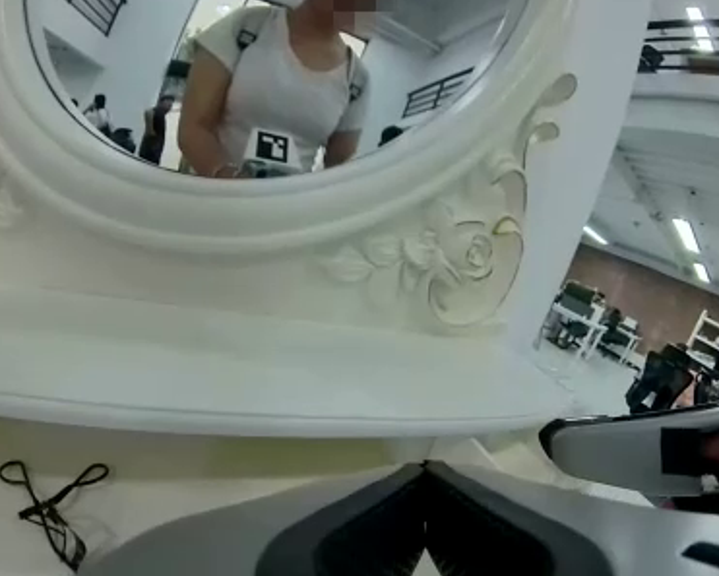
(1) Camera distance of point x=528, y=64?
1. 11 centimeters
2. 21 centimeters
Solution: 2.
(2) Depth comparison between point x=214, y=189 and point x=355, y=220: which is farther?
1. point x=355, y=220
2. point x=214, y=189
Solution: 1.
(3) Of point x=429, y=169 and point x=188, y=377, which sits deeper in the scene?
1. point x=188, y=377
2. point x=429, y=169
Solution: 2.
